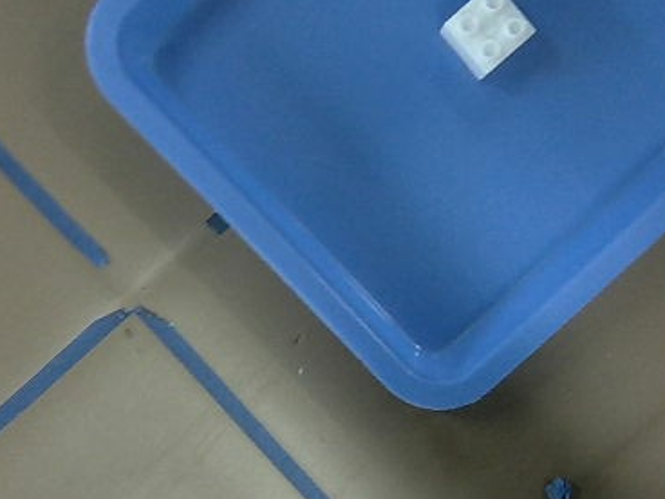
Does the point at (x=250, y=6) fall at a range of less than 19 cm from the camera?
no
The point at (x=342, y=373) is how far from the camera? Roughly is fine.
The depth is 45 cm.
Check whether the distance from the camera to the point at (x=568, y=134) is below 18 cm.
no
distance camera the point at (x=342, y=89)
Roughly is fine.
It's about 44 cm away.
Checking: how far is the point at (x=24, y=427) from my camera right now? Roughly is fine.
Depth: 45 cm.
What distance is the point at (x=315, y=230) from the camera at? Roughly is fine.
Estimated at 44 cm.
